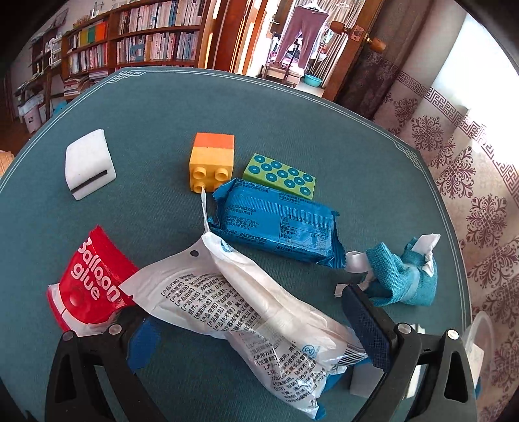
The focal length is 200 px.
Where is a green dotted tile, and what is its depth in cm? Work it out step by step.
Position in the image: (280, 177)
Edge pixels: (246, 165), (314, 186)
Size in the image = sqrt((314 - 246)^2 + (186 - 165)^2) = 71 px
Actual size ≈ 6.1 cm
Depth = focal length * actual size / size in the image = 200 * 6.1 / 71 = 17.2 cm
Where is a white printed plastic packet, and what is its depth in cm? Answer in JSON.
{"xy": [259, 324], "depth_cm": 8.1}
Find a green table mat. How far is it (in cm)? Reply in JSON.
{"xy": [146, 113], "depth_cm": 19.5}
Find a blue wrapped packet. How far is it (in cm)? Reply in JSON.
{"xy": [276, 223], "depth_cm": 13.0}
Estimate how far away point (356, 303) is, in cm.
9.0
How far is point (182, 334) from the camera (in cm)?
10.2
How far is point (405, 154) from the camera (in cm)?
32.6
